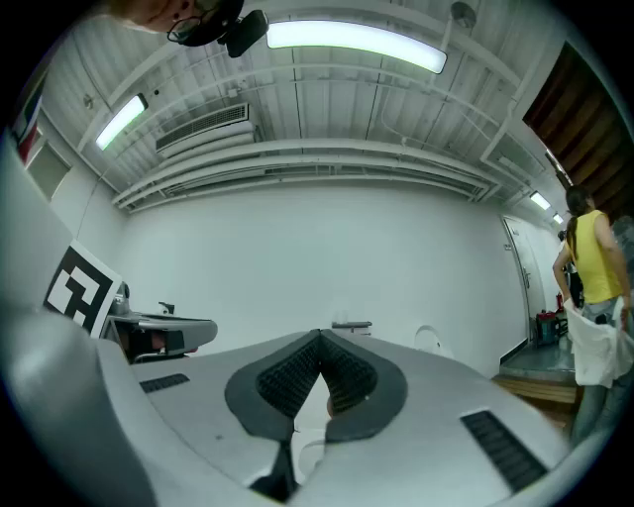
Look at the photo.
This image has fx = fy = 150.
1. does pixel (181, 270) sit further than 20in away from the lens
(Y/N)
Y
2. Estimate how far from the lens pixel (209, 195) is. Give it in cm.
176.3cm
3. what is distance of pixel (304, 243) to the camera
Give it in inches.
57.0in
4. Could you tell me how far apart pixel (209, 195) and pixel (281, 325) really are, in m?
1.981m
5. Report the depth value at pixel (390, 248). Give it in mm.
1418mm
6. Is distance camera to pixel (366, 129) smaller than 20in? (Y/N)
N
